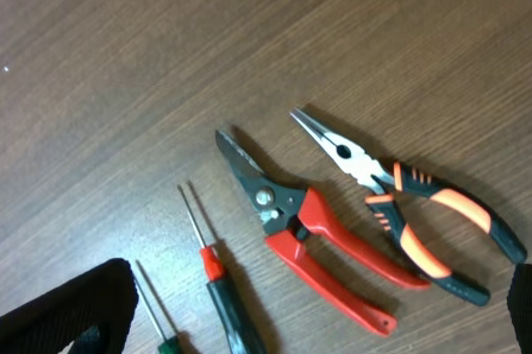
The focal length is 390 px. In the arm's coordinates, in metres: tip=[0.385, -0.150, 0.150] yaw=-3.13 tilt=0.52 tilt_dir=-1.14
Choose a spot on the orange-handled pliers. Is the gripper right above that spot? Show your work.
Orange-handled pliers: at (459, 204)
Spot straight below the gripper: (377, 206)
Error right in the picture ≈ 0.048 m
Error up in the picture ≈ 0.003 m
Picture right, in the arm's axes = (cos(yaw), sin(yaw)) = (cos(-3.13), sin(-3.13)) = (-1.000, -0.012)
Picture up, in the arm's axes = (-sin(yaw), cos(yaw)) = (0.012, -1.000)
Move = error right × picture right + error up × picture up = 0.048 × (-1.000, -0.012) + 0.003 × (0.012, -1.000) = (-0.048, -0.004) m
Target = tip + move = (0.385, -0.150) + (-0.048, -0.004) = (0.337, -0.154) m
Length of the move = √((-0.048)² + (-0.004)²) = 0.048 m
Lined up (within 0.02 m)? 0.048 ≥ 0.02, so no
